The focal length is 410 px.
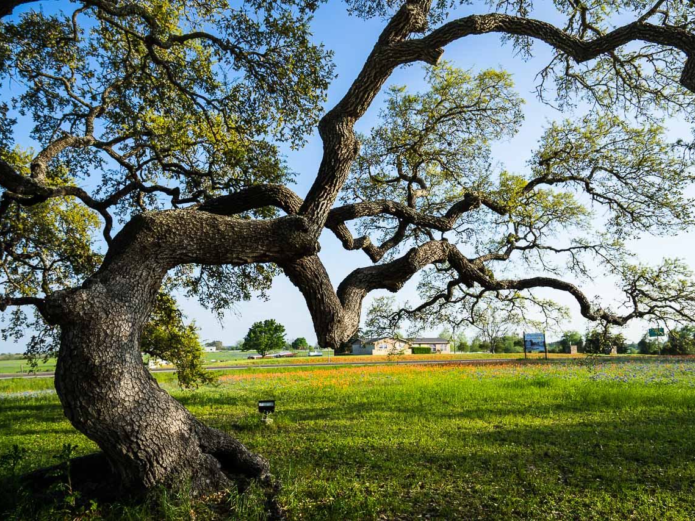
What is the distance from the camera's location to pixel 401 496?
4967 millimetres

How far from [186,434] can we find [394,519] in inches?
97.0

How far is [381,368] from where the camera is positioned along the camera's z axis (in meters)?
25.3

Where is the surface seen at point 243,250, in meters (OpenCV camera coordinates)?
(-1.25, -0.12, 4.92)

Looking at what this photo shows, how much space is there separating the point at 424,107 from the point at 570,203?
14.1 ft

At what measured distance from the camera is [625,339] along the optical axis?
863 cm

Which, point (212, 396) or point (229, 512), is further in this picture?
point (212, 396)

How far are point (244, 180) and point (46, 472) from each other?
621cm

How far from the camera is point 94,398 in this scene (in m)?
4.01

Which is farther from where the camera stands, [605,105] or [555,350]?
[555,350]

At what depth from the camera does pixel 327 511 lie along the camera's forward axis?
4321mm

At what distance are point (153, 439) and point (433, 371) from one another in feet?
61.6

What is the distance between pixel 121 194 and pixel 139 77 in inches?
100

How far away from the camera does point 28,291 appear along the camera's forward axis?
10.3 metres

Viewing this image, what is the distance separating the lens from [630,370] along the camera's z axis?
20.5 m

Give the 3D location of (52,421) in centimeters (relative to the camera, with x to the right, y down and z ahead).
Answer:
(-838, 456, 1146)

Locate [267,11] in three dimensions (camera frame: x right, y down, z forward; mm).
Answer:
(-1481, -4603, 7571)

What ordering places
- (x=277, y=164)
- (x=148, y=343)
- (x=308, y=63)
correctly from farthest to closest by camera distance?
(x=148, y=343)
(x=277, y=164)
(x=308, y=63)

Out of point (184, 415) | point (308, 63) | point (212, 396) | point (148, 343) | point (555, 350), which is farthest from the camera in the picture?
point (555, 350)

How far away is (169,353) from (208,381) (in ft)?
6.92

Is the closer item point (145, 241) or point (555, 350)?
point (145, 241)

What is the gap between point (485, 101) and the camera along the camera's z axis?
32.6 feet

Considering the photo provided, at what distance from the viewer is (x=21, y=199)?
296 inches
